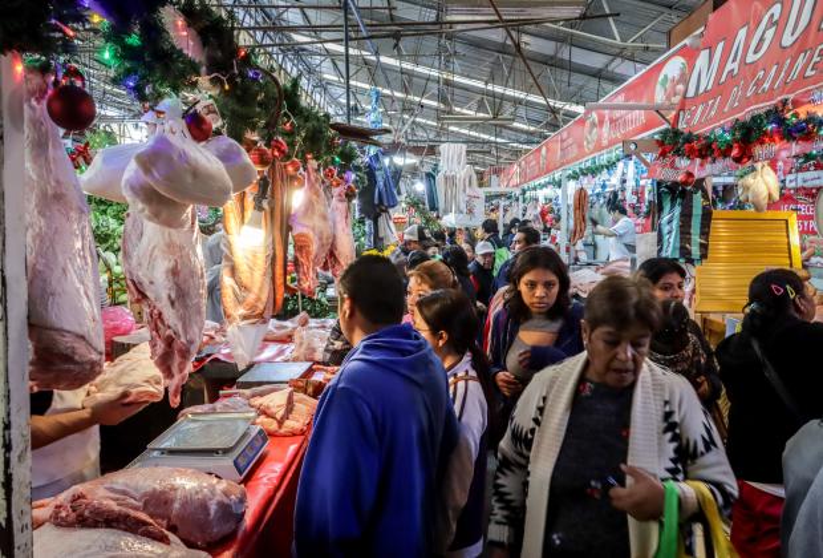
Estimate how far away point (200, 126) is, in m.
2.025
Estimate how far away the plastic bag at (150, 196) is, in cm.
173.8
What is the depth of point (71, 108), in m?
1.187
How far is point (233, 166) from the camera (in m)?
2.156
